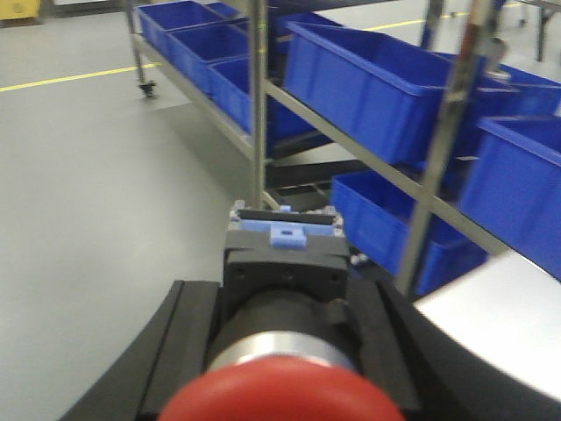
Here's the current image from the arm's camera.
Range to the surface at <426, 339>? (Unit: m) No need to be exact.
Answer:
0.1 meters
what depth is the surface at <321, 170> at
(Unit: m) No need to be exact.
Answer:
1.7 meters
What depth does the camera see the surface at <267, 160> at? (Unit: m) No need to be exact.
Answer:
1.5 meters
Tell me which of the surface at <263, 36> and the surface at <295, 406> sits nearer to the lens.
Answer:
the surface at <295, 406>
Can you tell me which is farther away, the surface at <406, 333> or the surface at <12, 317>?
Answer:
the surface at <12, 317>
